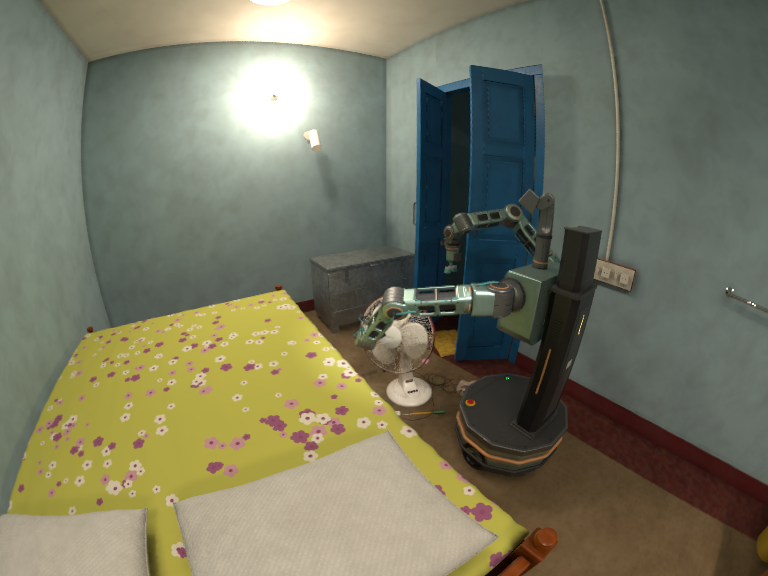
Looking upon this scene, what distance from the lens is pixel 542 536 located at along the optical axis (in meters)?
0.398

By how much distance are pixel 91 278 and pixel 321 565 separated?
2.567 metres

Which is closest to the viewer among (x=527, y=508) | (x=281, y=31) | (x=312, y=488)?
(x=312, y=488)

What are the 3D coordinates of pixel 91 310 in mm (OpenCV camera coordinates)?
(-2221, 171, 1447)

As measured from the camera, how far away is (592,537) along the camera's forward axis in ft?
2.286

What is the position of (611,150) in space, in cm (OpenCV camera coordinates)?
(119.9, -72.5, 110.8)

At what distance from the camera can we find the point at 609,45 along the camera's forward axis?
33.40 inches

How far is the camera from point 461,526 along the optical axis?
438mm

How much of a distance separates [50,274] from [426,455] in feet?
7.091

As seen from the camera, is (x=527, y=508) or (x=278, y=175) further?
(x=278, y=175)

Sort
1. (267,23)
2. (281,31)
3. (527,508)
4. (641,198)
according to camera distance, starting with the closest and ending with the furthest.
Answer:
(527,508), (641,198), (267,23), (281,31)

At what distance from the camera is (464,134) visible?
2793 millimetres

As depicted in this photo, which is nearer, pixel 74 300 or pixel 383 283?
pixel 74 300

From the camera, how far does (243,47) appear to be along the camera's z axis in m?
1.705

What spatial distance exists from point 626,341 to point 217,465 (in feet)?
6.367

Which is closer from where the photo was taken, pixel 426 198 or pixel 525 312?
pixel 525 312

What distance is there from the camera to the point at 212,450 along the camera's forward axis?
698 millimetres

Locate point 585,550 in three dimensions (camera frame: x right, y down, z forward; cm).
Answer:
(82.5, 107.4, 65.2)

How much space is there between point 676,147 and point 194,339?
2608mm

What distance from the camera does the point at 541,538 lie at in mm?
395

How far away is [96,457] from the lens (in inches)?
20.45

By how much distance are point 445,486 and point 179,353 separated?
128.1cm

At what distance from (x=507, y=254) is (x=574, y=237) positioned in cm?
96.4
